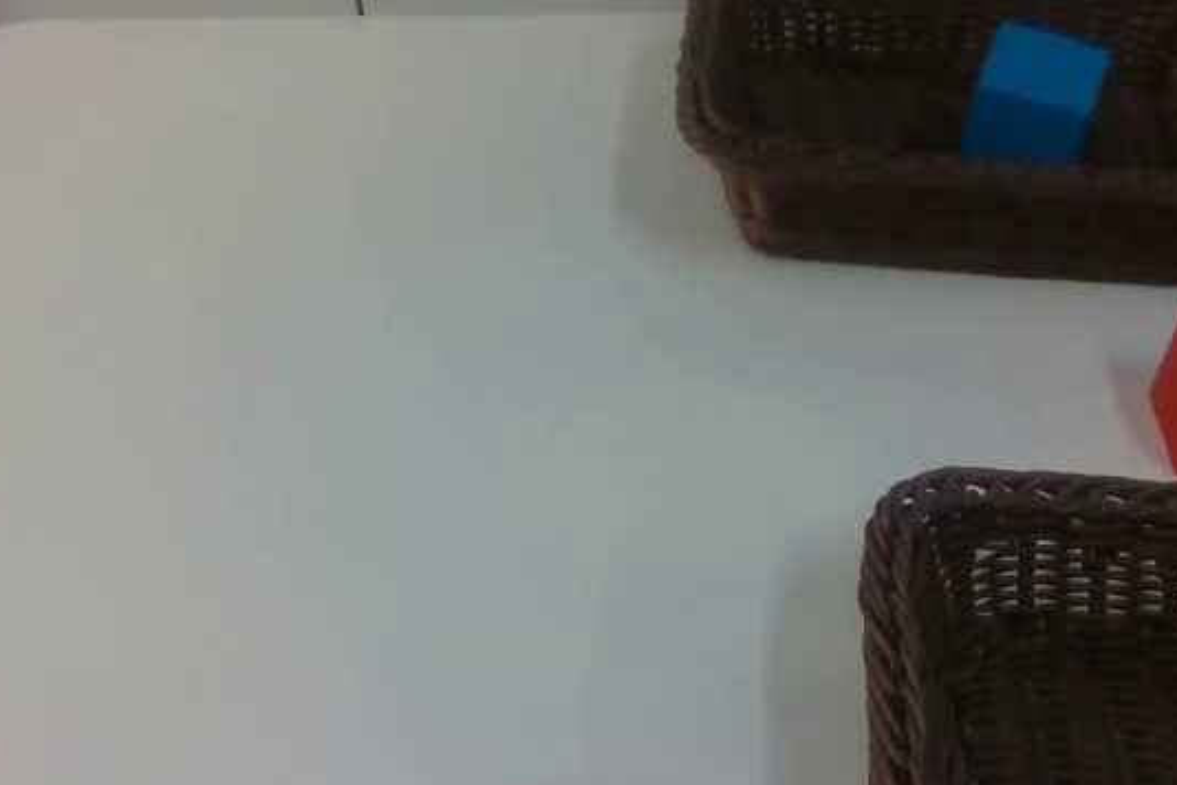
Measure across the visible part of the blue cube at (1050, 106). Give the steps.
Real size ≈ 4.9 cm
Endpoints: (977, 85), (1091, 118)
Size in the image = sqrt((1091 - 977)^2 + (118 - 85)^2) = 119 px
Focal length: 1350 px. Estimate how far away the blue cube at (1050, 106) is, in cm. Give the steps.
Depth = focal length * real size / size in the image = 1350 * 4.9 / 119 = 55.6 cm
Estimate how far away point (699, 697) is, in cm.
46.1
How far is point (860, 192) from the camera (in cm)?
56.2
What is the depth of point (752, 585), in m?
0.492
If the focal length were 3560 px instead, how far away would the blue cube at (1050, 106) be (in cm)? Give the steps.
Depth = focal length * real size / size in the image = 3560 * 4.9 / 119 = 146.6 cm
